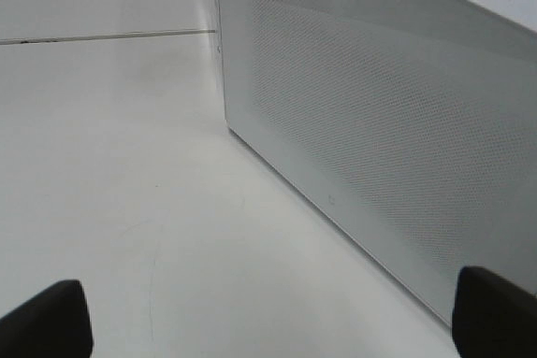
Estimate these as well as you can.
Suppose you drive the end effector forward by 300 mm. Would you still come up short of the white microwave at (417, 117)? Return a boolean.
false

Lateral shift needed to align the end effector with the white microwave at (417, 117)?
0.092 m right

